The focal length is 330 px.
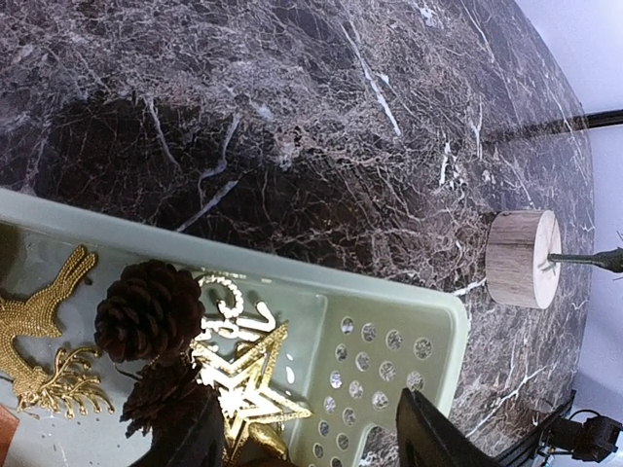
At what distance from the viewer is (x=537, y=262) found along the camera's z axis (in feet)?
0.78

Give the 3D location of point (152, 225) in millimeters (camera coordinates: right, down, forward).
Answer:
(-66, -4, 137)

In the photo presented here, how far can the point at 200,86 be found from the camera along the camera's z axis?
0.15m

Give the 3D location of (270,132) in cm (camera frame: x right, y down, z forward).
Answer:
(-1.7, -5.3, 16.6)

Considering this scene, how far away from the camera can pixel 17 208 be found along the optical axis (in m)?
0.05

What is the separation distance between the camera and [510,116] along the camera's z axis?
31.7 cm

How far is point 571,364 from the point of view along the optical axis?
1.695 feet

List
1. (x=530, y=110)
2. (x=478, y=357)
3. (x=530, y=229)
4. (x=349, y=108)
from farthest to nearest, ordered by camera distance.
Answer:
1. (x=530, y=110)
2. (x=478, y=357)
3. (x=530, y=229)
4. (x=349, y=108)

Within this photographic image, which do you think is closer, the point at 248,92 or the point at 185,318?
the point at 185,318

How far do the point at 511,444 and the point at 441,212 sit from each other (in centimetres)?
39.9

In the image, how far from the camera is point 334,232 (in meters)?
0.19

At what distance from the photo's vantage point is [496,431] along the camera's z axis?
319 mm

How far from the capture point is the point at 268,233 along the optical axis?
166 millimetres

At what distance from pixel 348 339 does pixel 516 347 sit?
11.60 inches

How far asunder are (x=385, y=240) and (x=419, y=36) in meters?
0.18

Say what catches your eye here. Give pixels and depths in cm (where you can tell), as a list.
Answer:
- pinecone (148,309): 9.9 cm
- gold star (244,375): 15.0 cm
- pale green basket (389,304)

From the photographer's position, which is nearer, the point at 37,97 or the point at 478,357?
the point at 37,97

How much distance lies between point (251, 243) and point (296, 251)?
0.084 ft
